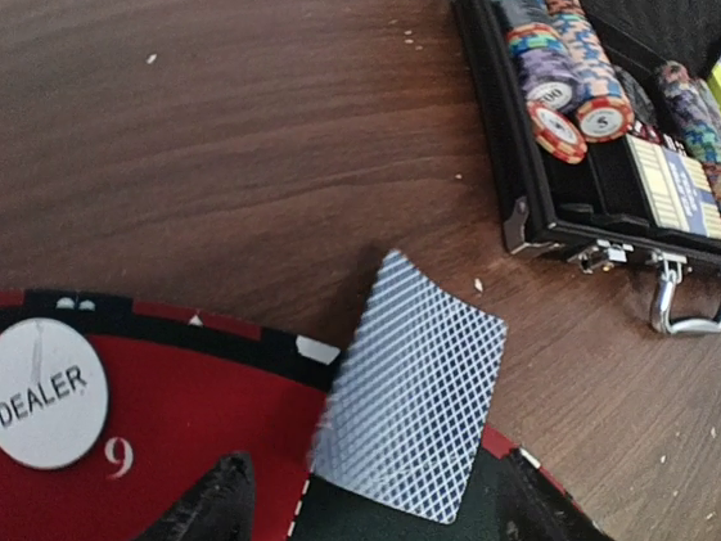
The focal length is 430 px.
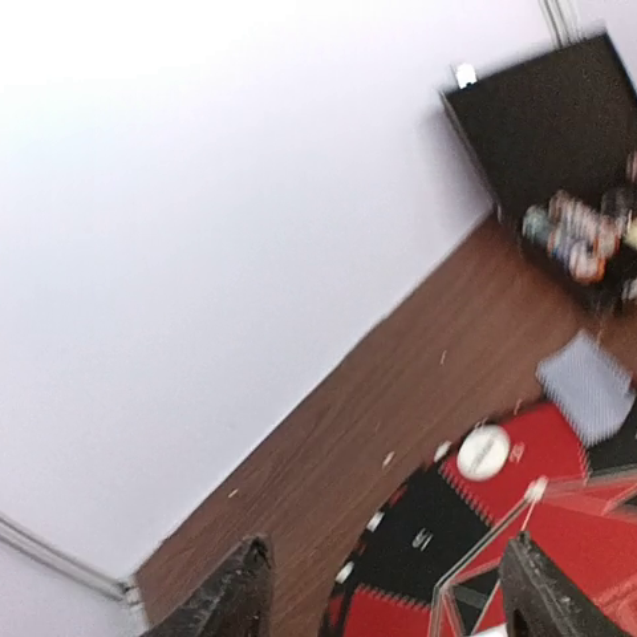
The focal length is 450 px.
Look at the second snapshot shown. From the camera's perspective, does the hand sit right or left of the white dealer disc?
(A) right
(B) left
(B) left
